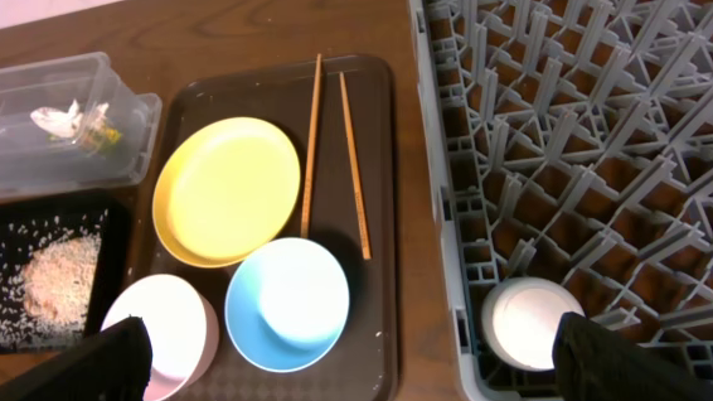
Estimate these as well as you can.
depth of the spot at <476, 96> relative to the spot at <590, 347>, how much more Something like 360 mm.
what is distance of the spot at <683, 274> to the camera Roughly 336 mm.
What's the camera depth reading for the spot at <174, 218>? It's roughly 479 mm from the lens.
